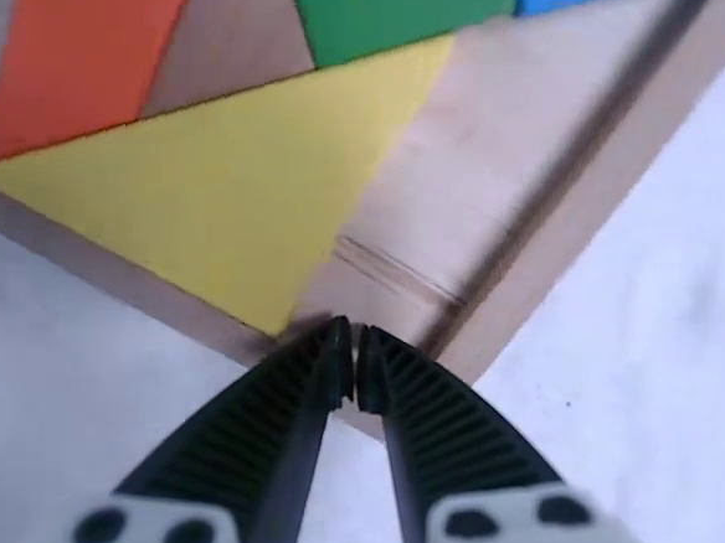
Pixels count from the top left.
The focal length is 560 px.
Measured from the camera, the closer of the spot at (694,538) and the yellow triangle seen at (241,176) is the yellow triangle seen at (241,176).
Of the spot at (571,498) and the spot at (423,31), the one sitting further away is the spot at (423,31).
The spot at (98,103) is at a depth of 12.1 cm.
From the lens, the spot at (238,180) is about 12.5 cm away.
The z-distance from the camera to the spot at (430,37) is 11.3 cm.
By my estimate, the spot at (667,66) is 11.1 cm from the camera.
Measured point to point, the spot at (571,498) and the yellow triangle seen at (241,176) are 9.0 cm apart.
